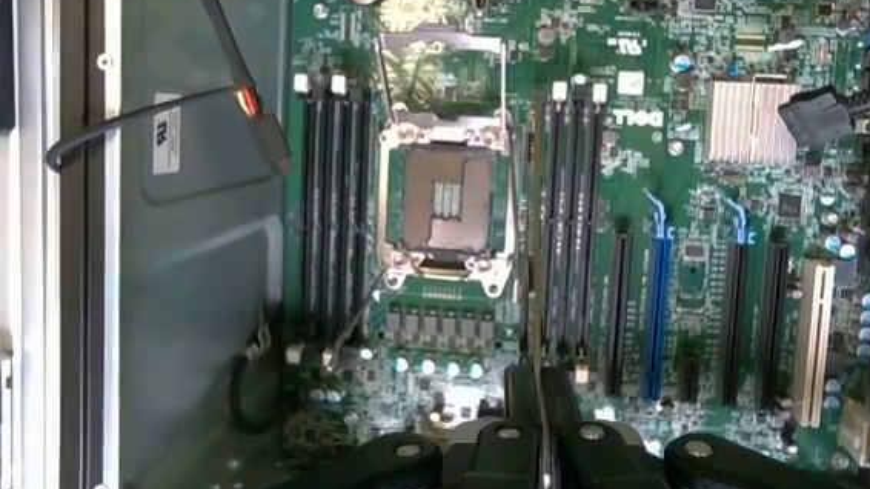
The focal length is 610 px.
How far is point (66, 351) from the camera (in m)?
0.190
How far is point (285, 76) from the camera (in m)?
0.332
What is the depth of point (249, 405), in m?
0.307
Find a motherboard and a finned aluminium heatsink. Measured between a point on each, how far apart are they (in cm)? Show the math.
Motherboard: at (551, 165), depth ≈ 32.6 cm
Finned aluminium heatsink: at (749, 136), depth ≈ 31.0 cm
Offset across the image ≈ 10.2 cm
Depth offset = 32.6 − 31.0 = 1.6 cm
Straight-line distance = √(offset across the image² + depth offset²) = √(10.2² + 1.6²) = 10.3 cm
